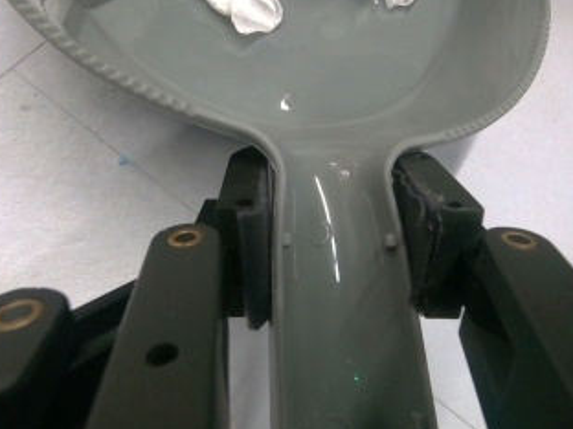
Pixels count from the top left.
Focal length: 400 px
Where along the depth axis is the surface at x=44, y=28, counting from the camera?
Around 0.090 metres

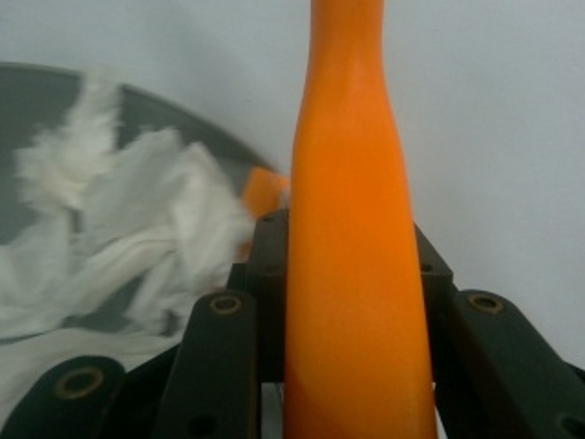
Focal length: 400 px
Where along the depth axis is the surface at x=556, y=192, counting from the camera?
Around 0.149 metres

